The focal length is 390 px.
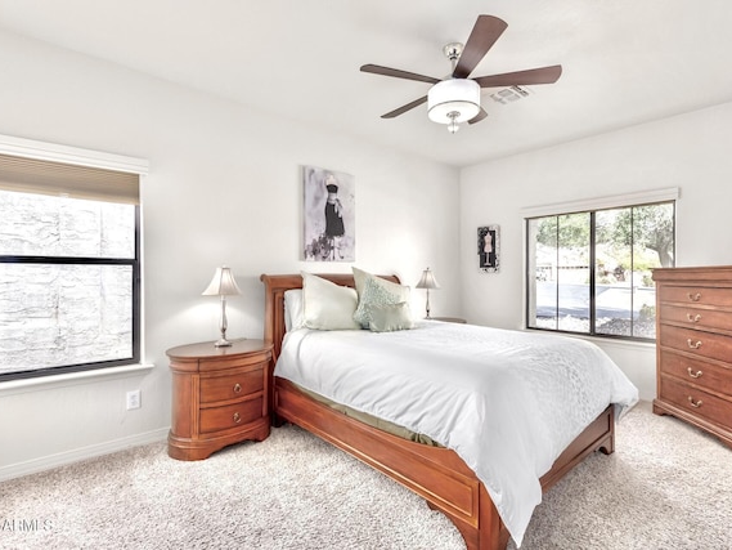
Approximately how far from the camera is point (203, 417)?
100 inches

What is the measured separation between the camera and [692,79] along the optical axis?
2.79 metres

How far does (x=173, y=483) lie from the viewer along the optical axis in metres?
2.25

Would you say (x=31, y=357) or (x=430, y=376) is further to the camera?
(x=31, y=357)

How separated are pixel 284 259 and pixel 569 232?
3144 mm

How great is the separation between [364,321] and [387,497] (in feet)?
4.24

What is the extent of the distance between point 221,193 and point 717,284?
3.78 m

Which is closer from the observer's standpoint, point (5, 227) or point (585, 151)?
point (5, 227)

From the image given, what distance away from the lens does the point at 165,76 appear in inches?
113

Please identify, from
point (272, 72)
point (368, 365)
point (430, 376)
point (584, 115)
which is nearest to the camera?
point (430, 376)

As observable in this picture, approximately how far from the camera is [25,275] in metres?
2.46

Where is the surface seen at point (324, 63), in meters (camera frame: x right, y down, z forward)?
(-0.28, -1.45, 2.66)

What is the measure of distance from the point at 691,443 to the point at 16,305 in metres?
4.59

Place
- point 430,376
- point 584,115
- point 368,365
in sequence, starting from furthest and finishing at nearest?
point 584,115
point 368,365
point 430,376

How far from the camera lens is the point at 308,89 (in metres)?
3.03

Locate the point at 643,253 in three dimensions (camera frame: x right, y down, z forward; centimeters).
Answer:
(276, -22, 376)

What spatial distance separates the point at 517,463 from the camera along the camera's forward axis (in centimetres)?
158

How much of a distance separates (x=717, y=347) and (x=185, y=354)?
3697mm

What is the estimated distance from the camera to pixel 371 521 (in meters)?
1.90

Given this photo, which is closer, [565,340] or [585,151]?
[565,340]

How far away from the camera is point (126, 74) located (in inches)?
109

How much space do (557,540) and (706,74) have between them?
3.23 m

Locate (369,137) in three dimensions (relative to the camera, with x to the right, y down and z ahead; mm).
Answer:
(46, -1447, 4059)
